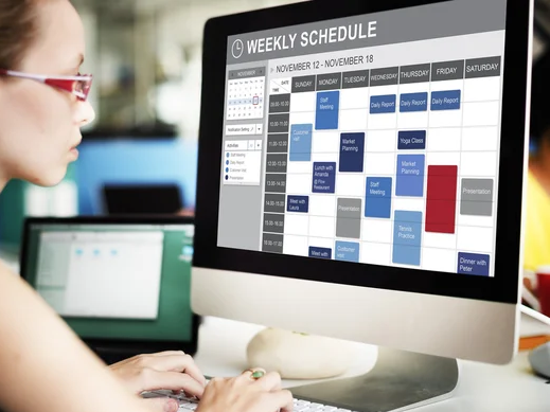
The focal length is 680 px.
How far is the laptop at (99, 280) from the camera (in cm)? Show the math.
Opposite edges: (19, 273), (191, 273)
Physical span ≈ 31.9 cm
Apparent span = 191 − 19 = 172 px
Depth = focal length × physical span ÷ apparent span = 680 × 31.9 ÷ 172 = 126.1 cm
